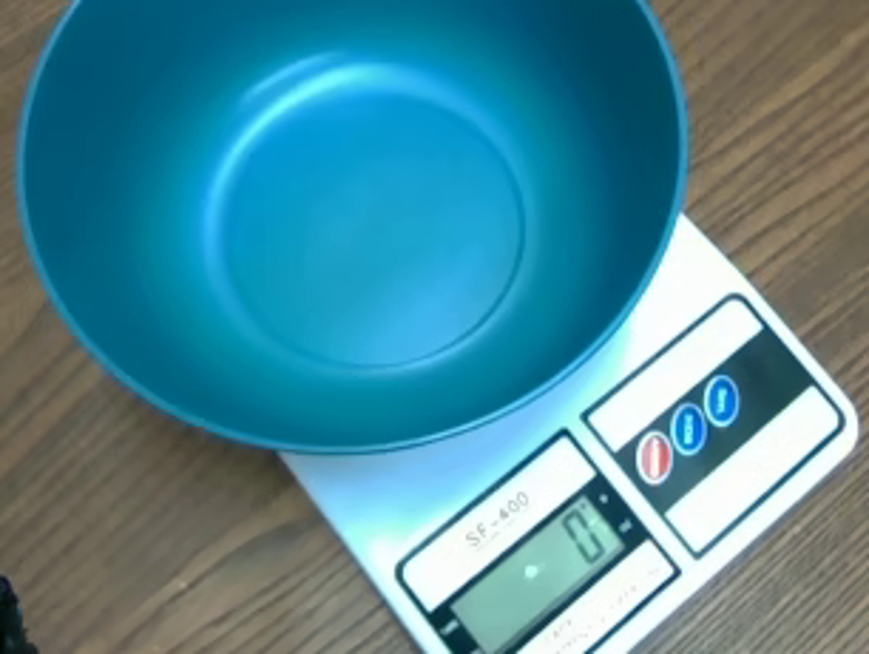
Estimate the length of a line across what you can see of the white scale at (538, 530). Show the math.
Physical span ≈ 15.0 cm
Edges: (393, 606), (778, 320)
Span in the image = √((778 − 393)² + (606 − 320)²) = 480 px
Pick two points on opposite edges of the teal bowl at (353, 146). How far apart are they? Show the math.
Physical span ≈ 16.5 cm
Edges: (21, 156), (685, 156)
Span in the image = 685 − 21 = 664 px
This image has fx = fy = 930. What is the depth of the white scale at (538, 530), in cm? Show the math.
Depth = focal length × physical span ÷ span in the image = 930 × 15.0 ÷ 480 = 29.1 cm
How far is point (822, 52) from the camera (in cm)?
35.9
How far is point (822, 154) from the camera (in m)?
0.343
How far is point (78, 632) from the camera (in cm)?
28.3
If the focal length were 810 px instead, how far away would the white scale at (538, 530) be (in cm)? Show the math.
Depth = focal length × physical span ÷ span in the image = 810 × 15.0 ÷ 480 = 25.3 cm
